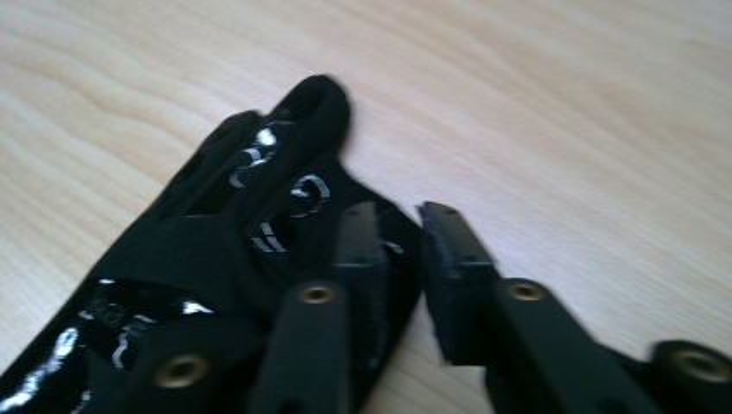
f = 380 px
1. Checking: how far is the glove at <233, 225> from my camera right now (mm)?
about 104mm
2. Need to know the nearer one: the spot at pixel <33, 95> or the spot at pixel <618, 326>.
the spot at pixel <618, 326>
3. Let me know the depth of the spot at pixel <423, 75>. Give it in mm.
about 169mm
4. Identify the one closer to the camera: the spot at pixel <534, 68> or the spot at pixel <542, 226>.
the spot at pixel <542, 226>
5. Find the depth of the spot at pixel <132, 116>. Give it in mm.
about 158mm
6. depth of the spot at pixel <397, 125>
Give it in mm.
about 157mm
